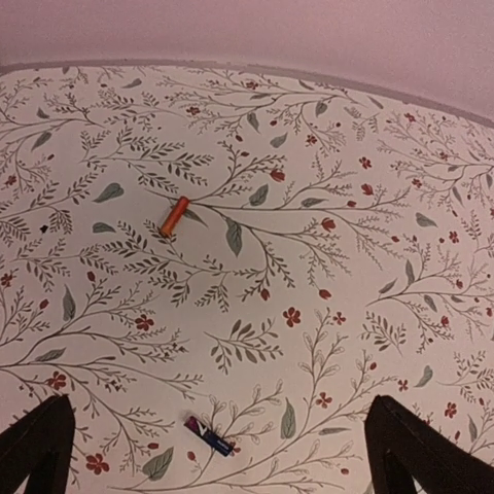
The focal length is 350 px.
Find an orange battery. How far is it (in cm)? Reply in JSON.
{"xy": [173, 216], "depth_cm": 32.1}
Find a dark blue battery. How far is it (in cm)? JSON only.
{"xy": [208, 434], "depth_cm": 24.6}
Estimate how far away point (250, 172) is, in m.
0.361
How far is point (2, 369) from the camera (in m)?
0.250
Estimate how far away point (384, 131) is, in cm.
41.7
